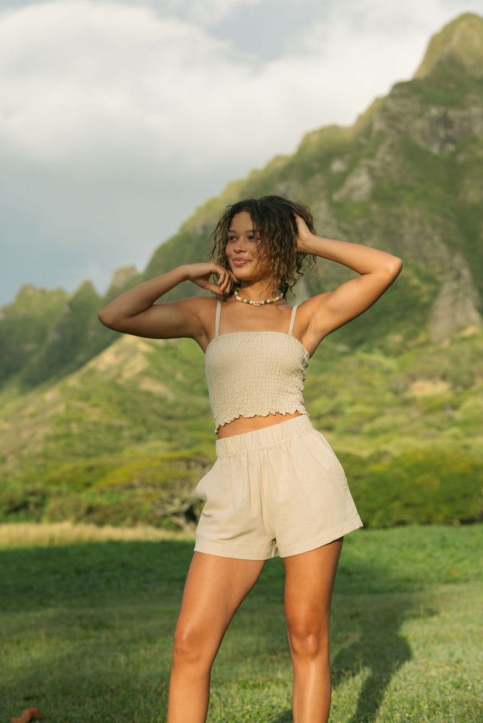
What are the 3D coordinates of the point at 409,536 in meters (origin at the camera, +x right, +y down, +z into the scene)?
(4.70, 4.88, 20.39)

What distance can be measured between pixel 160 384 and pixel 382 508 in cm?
4458

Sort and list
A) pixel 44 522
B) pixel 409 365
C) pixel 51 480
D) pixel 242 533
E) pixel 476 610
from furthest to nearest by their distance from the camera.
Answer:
pixel 409 365 → pixel 51 480 → pixel 44 522 → pixel 476 610 → pixel 242 533

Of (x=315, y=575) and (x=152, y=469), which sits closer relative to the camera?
(x=315, y=575)

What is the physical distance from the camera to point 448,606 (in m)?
9.55

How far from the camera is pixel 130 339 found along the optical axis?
7489 centimetres

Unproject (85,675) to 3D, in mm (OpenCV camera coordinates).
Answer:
(-1104, 2218, 5194)

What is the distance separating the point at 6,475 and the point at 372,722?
1832 inches

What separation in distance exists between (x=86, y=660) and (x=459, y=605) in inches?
218

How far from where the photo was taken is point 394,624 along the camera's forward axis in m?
7.85

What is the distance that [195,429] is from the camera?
6106 cm

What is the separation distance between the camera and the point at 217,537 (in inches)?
103

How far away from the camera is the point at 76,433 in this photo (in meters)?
60.5

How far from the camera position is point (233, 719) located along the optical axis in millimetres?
3817

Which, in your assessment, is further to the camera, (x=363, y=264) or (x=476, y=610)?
(x=476, y=610)

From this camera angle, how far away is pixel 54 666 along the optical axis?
5.67 metres

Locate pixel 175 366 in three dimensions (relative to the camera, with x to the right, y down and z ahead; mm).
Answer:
(-6419, 476, 71400)

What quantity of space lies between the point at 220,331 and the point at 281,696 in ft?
8.25

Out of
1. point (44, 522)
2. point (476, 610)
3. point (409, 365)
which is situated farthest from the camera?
point (409, 365)

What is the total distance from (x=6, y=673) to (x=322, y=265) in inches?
2812

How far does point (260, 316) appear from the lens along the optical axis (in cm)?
300

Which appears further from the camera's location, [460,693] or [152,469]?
[152,469]

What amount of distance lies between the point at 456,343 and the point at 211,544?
221 ft
